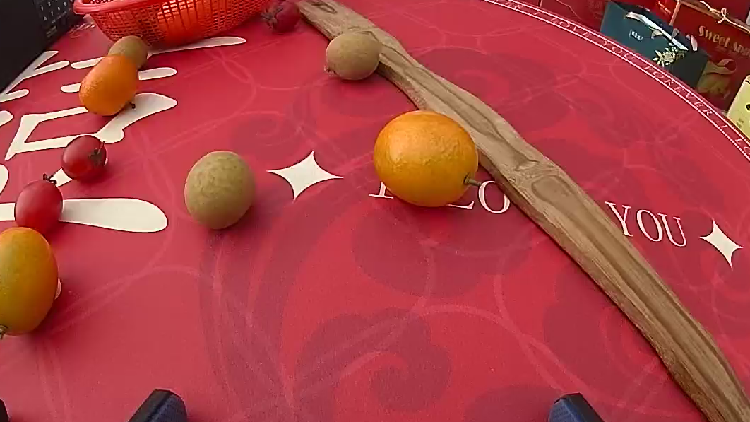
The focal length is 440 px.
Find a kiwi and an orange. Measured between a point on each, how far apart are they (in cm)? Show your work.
Kiwi: at (352, 53), depth ≈ 19.8 cm
Orange: at (426, 158), depth ≈ 13.8 cm
Offset in the image plane ≈ 7.7 cm
Depth offset = 19.8 − 13.8 = 6.0 cm
Distance = √(offset in the image plane² + depth offset²) = √(7.7² + 6.0²) = 9.8 cm
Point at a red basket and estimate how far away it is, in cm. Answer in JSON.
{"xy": [211, 6], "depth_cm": 22.6}
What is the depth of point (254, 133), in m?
0.188
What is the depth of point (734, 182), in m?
0.184
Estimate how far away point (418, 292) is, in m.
0.138
